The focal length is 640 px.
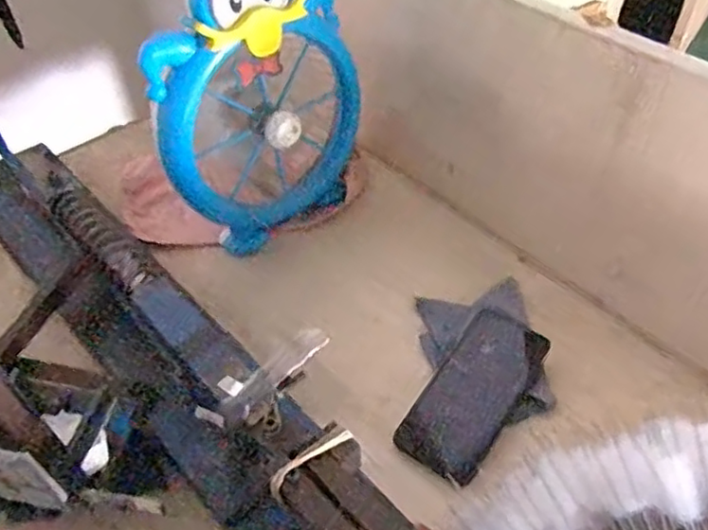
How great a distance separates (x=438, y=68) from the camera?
2.353ft

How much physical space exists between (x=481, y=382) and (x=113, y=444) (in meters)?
0.318

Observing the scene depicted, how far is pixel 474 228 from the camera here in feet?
2.429

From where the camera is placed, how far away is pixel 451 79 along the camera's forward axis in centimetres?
70.7

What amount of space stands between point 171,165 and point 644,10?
210.0cm

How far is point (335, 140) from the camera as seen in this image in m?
0.748

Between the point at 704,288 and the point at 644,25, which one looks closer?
the point at 704,288

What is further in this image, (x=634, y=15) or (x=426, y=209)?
(x=634, y=15)

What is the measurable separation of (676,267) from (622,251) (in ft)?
0.178

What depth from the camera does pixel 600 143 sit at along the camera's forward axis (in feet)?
1.884

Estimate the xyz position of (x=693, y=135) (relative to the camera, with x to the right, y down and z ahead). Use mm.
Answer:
(273, -104, 501)

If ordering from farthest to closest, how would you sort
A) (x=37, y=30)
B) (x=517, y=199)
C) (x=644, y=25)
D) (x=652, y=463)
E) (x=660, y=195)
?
(x=644, y=25), (x=37, y=30), (x=517, y=199), (x=660, y=195), (x=652, y=463)

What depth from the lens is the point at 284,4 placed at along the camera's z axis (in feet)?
1.977

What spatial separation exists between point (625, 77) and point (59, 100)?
3.934ft

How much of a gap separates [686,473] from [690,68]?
0.295 m

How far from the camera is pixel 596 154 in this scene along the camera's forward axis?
585 millimetres

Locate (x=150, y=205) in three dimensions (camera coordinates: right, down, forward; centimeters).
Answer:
(-24.5, -7.1, 78.7)

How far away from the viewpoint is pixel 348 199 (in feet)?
2.548

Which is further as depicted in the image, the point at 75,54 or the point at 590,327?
the point at 75,54

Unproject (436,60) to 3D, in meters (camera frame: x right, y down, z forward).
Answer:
(0.092, -0.230, 0.714)

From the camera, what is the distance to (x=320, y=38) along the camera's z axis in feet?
2.160

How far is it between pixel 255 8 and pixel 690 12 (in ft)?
6.892

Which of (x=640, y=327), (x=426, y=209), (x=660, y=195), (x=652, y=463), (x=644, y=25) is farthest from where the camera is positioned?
(x=644, y=25)
